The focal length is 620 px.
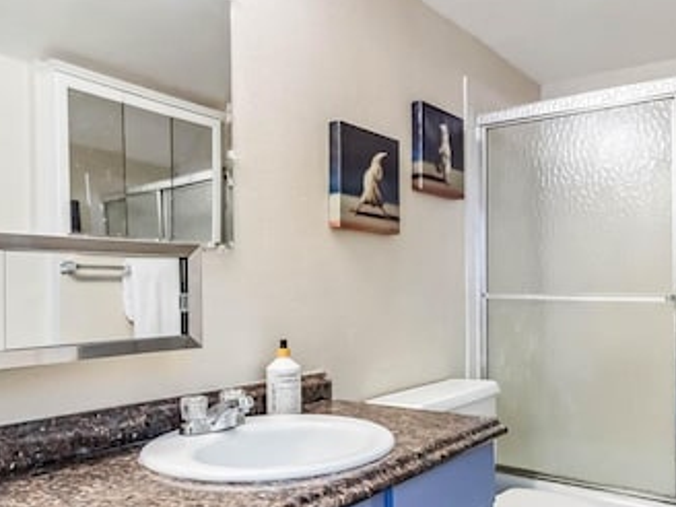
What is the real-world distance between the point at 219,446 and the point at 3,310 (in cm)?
47

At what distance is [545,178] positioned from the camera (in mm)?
2540

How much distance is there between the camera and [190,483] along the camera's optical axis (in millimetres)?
986

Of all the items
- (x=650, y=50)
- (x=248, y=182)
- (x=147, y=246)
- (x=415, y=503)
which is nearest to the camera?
(x=415, y=503)

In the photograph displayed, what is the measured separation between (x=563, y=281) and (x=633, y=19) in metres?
1.06

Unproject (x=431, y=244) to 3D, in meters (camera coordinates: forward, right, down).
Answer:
(2.37, 0.37, -0.03)

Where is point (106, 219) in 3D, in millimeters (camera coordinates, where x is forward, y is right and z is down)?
(1285, -455, -64)

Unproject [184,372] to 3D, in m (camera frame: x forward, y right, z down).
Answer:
(1.46, -0.35, 0.28)

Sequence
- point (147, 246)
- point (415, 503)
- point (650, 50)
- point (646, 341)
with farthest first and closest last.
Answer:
point (650, 50), point (646, 341), point (147, 246), point (415, 503)

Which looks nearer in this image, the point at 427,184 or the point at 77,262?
the point at 77,262

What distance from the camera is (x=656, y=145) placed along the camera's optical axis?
2225 mm

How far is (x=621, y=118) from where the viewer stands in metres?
2.30

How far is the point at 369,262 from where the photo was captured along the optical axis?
204cm

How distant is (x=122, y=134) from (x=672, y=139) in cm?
185

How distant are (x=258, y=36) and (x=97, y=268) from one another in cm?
79

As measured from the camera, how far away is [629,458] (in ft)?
7.48

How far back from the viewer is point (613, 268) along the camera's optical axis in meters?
2.34

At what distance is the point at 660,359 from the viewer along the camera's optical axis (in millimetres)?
2237

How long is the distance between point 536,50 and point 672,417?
1.65m

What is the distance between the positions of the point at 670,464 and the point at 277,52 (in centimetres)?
196

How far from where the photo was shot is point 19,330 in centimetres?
113

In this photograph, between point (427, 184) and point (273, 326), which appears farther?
point (427, 184)

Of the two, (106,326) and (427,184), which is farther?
(427,184)
